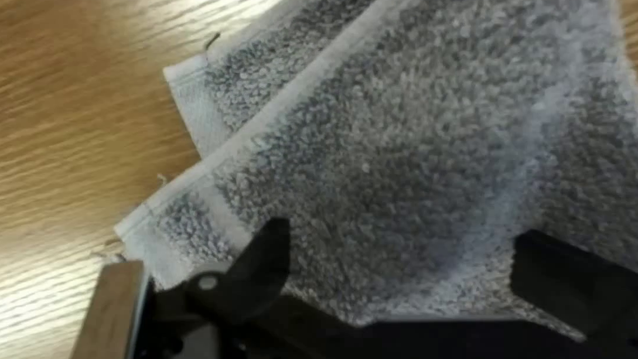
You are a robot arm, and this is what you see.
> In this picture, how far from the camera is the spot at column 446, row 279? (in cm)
Approx. 15.4 cm
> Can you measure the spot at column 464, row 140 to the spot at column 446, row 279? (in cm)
Approx. 5.1 cm
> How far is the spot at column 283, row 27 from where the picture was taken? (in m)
Approx. 0.146 m
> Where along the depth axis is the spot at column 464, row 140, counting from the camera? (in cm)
Approx. 13.8 cm
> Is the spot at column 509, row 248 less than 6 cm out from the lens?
No
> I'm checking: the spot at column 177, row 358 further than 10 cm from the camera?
No
